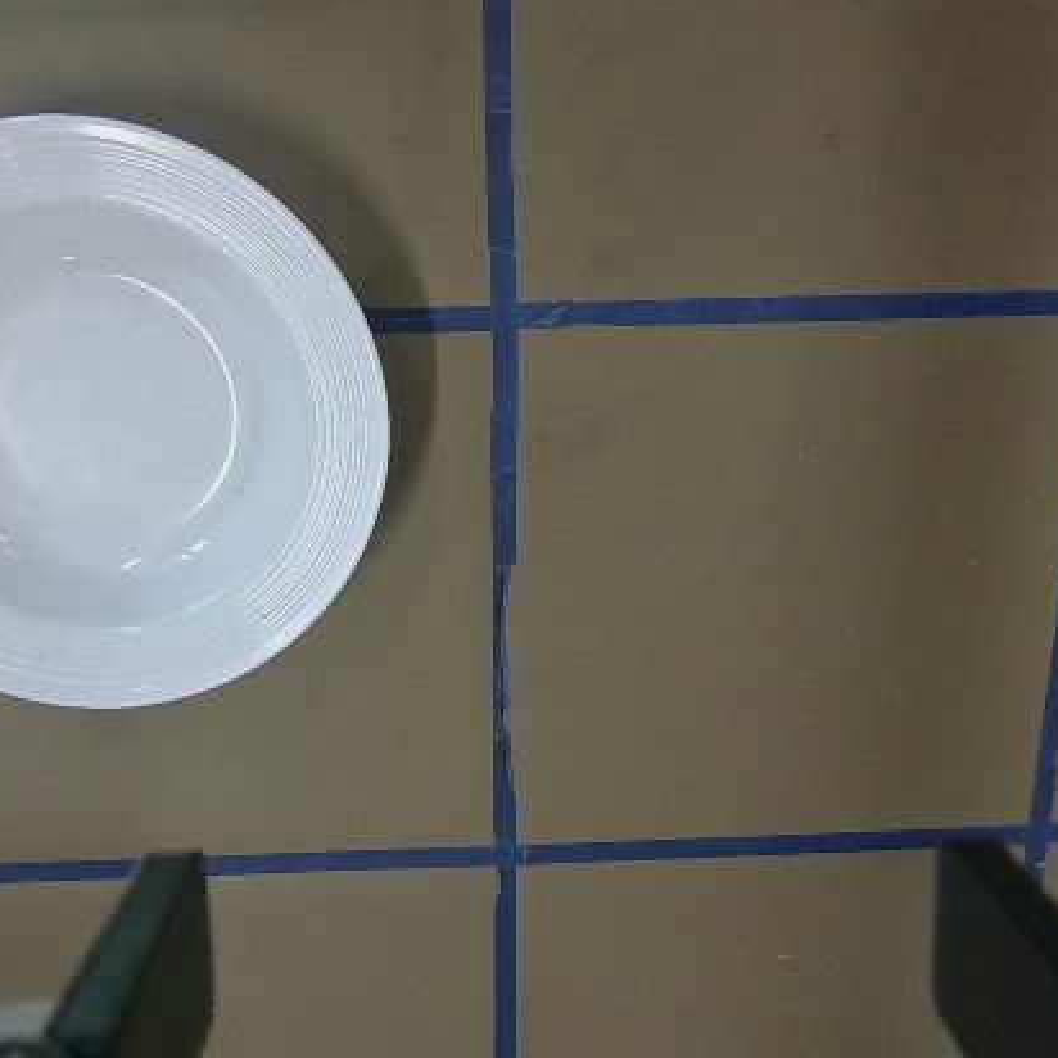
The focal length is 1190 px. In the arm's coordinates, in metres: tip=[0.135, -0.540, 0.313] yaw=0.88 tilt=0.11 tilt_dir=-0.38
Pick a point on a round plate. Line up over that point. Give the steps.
Round plate: pixel (78, 417)
Where the gripper would land: (480, 418)
Offset right in the image ≈ -0.154 m
Offset up in the image ≈ 0.006 m
Image right, in the arm's axes = (cos(yaw), sin(yaw)) = (cos(0.88), sin(0.88)) = (0.637, 0.771)
Image up, in the arm's axes = (-sin(yaw), cos(yaw)) = (-0.771, 0.637)
Move = offset right * image right + offset up * image up = -0.154 * (0.637, 0.771) + 0.006 * (-0.771, 0.637) = (-0.103, -0.115) m
New position = tip + move = (0.135, -0.540) + (-0.103, -0.115) = (0.032, -0.655) m
Distance to move = sqrt((-0.103)^2 + (-0.115)^2) = 0.154 m
Already lined up (within 0.02 m)? 0.154 >= 0.02, so no
